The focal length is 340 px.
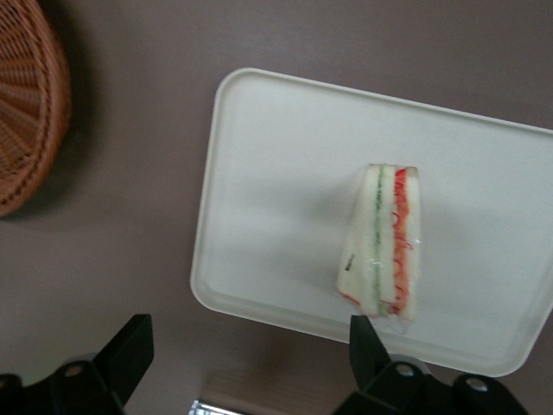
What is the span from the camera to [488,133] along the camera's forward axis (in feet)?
1.01

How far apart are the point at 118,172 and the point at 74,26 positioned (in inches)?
5.77

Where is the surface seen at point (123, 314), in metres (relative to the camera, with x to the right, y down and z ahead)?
(-0.194, 0.128, 0.417)

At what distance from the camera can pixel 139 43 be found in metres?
0.33

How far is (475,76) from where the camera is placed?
29.7cm

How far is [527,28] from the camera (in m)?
0.28

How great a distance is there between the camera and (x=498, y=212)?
0.33 metres

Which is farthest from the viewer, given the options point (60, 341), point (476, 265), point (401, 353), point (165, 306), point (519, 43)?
point (60, 341)

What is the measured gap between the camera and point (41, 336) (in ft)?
1.46

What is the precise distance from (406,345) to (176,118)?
35.2 centimetres

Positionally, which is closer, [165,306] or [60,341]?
[165,306]

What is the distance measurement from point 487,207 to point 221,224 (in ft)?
0.89

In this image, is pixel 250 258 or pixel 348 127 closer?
pixel 348 127

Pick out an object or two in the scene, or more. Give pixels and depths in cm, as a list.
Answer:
- tray (276, 173): 34.3 cm

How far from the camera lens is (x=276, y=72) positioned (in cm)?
31.8

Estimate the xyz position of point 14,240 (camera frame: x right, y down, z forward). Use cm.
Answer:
(-32.3, 3.5, 40.7)

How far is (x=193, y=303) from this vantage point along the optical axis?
0.40 m

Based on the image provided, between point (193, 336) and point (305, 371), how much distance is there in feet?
0.47
